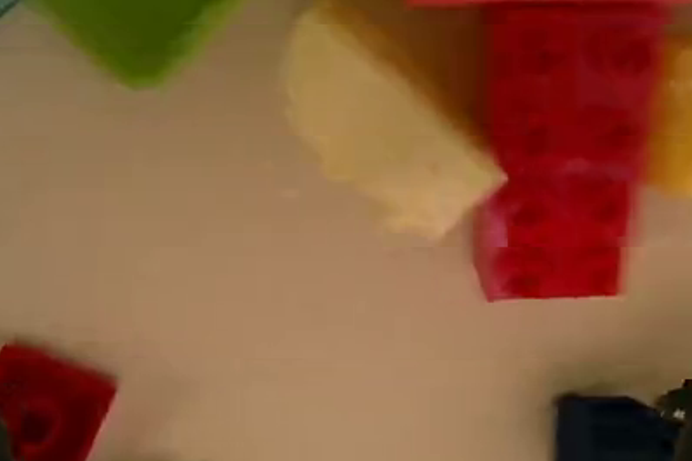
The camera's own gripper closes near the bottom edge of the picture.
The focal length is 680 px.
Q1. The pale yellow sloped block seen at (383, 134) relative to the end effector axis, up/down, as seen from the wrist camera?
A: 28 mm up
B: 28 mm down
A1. A

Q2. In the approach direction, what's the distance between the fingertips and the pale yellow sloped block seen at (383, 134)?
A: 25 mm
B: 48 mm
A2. B

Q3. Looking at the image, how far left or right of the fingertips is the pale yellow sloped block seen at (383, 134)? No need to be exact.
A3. 7 mm right

